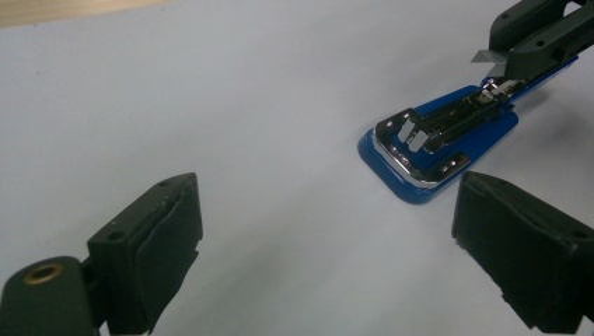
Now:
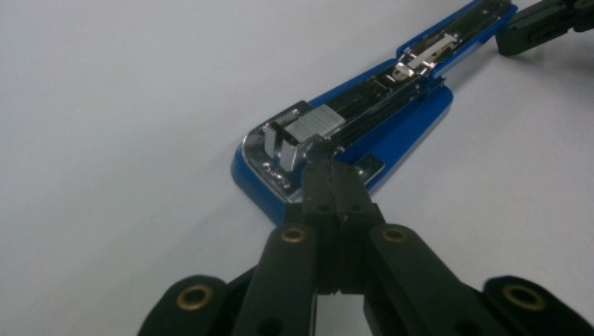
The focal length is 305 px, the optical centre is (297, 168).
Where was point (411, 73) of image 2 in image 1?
[493, 98]
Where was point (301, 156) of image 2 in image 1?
[425, 143]
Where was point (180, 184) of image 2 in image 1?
[323, 154]
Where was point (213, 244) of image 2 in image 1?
[351, 196]
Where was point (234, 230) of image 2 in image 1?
[364, 189]
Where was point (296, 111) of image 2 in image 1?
[408, 114]
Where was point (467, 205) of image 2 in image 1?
hidden
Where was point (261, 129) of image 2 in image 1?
[385, 123]
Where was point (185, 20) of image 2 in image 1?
[309, 35]
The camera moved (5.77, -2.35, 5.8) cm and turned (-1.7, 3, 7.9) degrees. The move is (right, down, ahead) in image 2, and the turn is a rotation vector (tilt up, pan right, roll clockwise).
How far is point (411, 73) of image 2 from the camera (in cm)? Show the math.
Same point in image 1: (493, 98)
Lens distortion: small
Corrected for the turn = (493, 98) rotated by (1.7, -3, -7.9) degrees = (461, 66)
Disparity in x = 461 − 411 = 50 px
Pixels from centre = 461 − 297 = 164 px
Depth = (focal length × move right − pixels from centre × move ahead) / disparity = (305 × 5.77 − 164 × 5.8) / 50 = (1759.85 − 951.2) / 50 = 808.65 / 50 = 16.2 cm
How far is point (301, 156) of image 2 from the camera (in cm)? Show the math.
Same point in image 1: (425, 143)
Lens distortion: small
Corrected for the turn = (425, 143) rotated by (1.7, -3, -7.9) degrees = (402, 118)
Disparity in x = 402 − 301 = 101 px
Pixels from centre = 402 − 297 = 105 px
Depth = (focal length × move right − pixels from centre × move ahead) / disparity = (305 × 5.77 − 105 × 5.8) / 101 = (1759.85 − 609) / 101 = 1150.85 / 101 = 11.4 cm
